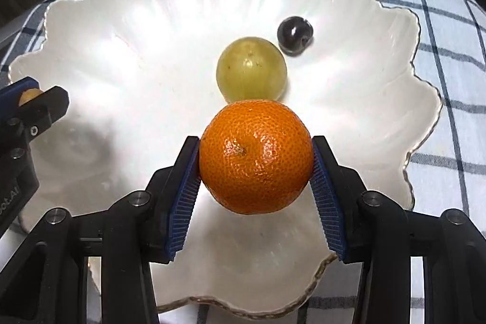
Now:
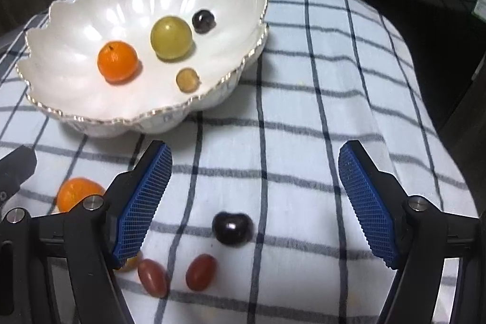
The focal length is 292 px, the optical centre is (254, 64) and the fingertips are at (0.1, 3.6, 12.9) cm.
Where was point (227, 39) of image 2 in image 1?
[339, 73]
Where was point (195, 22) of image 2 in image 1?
[284, 38]
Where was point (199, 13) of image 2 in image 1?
[290, 22]
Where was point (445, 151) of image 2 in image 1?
out of view
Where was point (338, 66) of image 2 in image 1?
[478, 122]
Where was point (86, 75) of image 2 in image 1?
[116, 127]
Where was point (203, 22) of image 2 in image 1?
[298, 40]
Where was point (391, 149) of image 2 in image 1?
out of view
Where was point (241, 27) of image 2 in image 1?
[362, 57]
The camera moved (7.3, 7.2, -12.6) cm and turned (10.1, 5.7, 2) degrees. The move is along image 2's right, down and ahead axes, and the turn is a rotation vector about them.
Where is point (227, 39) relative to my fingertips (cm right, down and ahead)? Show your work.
In image 1: (339, 73)
Lens distortion: small
With the camera's turn undone = (339, 73) rotated by (-10.1, -5.7, -2) degrees = (311, 122)
Shift in x = 311 - 227 = 84 px
Pixels from centre = 311 - 254 = 57 px
Depth = (focal length * move right - pixels from centre * move ahead) / shift = (292 * 7.3 - 57 * (-12.6)) / 84 = (2131.6 - (-718.2)) / 84 = 2849.8 / 84 = 33.9 cm
Right of the camera = (x - centre x) * depth / focal length = (227 - 254) * 33.9 / 292 = -3.1 cm
Down from the camera = (y - centre y) * depth / focal length = (39 - 64) * 33.9 / 292 = -2.9 cm
From the fingertips = (right, down, depth) - fingertips = (-3.1, -2.9, 33.9) - (0.1, 3.6, 12.9) = (-3.2, -6.5, 21.0) cm
Is that point where the fingertips would close? no
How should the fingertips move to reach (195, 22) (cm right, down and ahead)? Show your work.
In image 1: (284, 38)
Lens distortion: small
With the camera's turn undone = (284, 38) rotated by (-10.1, -5.7, -2) degrees = (255, 89)
Shift in y = 89 - 22 = 67 px
Pixels from centre = 89 - 64 = 25 px
Depth = (focal length * move down - pixels from centre * move ahead) / shift = (292 * 7.2 - 25 * (-12.6)) / 67 = (2102.4 - (-315)) / 67 = 2417.4 / 67 = 36.1 cm
Right of the camera ~ -7.4 cm
Down from the camera ~ -5.4 cm
From the fingertips = (right, down, depth) - fingertips = (-7.4, -5.4, 36.1) - (0.1, 3.6, 12.9) = (-7.5, -9.0, 23.2) cm
Is that point where the fingertips would close? no
